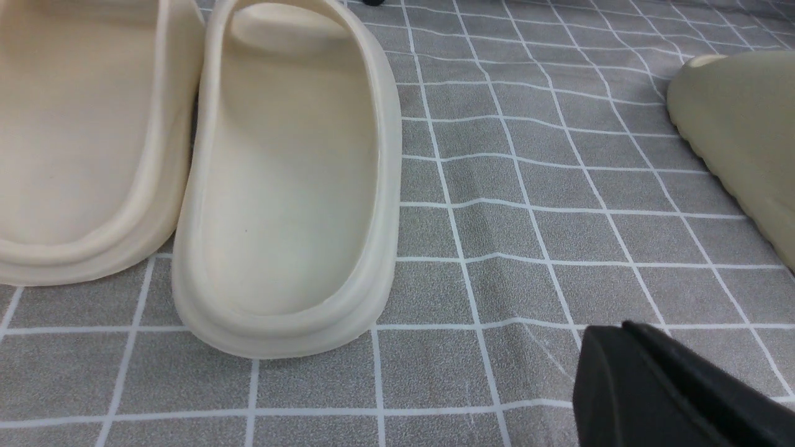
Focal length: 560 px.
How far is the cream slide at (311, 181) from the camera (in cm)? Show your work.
Physical size ≈ 9.1 cm
Edges: (191, 167), (399, 192)
Size in the image = √((399 - 191)² + (192 - 167)²) = 209 px
Depth = focal length × physical size / size in the image = 560 × 9.1 / 209 = 24.4 cm
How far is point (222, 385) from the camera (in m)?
0.213
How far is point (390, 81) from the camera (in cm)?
29.2
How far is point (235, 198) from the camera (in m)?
0.254
